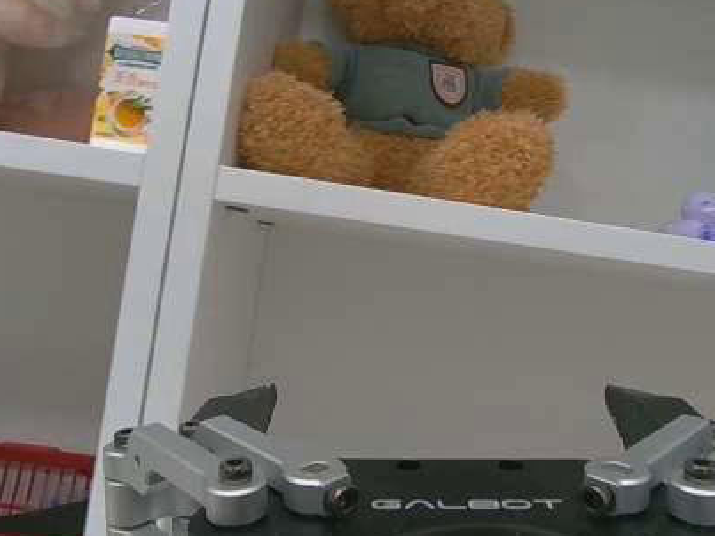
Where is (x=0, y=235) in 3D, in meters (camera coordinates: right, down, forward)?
(-0.292, -0.028, 0.588)

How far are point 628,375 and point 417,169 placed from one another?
0.296 m

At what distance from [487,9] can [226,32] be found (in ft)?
0.783

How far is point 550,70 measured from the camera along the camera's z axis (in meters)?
0.594

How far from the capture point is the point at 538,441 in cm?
59.6

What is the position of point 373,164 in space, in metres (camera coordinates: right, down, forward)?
(0.012, -0.072, 0.473)

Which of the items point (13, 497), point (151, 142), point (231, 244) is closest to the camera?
point (151, 142)

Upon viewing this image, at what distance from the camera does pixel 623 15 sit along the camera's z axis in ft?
1.944

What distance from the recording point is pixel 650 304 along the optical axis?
1.950 ft

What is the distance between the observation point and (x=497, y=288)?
59.5 centimetres

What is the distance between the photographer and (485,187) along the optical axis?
39.4 centimetres

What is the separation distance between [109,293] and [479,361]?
0.316 metres

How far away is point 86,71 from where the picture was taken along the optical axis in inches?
22.94

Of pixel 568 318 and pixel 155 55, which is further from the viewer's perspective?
pixel 568 318

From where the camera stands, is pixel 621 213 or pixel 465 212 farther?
pixel 621 213

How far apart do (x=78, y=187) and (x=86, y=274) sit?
0.172m

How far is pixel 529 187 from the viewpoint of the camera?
39.6 cm

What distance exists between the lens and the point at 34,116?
0.531m

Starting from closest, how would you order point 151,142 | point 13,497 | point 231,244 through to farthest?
point 151,142 → point 231,244 → point 13,497

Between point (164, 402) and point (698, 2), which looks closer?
point (164, 402)

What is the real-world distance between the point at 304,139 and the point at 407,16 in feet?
0.521

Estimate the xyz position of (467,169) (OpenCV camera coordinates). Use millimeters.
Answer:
(64, -57, 395)

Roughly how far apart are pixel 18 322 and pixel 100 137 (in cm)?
26.7
